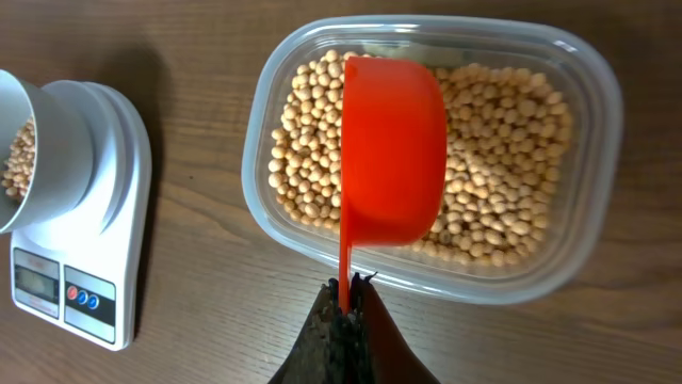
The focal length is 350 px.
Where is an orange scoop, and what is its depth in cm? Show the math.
Pixel: (394, 139)
Edges: (341, 184), (443, 186)
Apparent size = sqrt((443 - 341)^2 + (186 - 184)^2) = 102 px
Real size ≈ 3.0 cm
Depth = focal length * real size / apparent size = 350 * 3.0 / 102 = 10.3 cm
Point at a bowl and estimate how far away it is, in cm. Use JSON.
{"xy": [437, 41], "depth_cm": 15.9}
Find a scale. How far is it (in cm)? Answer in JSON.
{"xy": [75, 252], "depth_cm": 29.8}
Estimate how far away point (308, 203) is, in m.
0.183
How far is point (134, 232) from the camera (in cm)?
28.2
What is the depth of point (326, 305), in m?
0.082
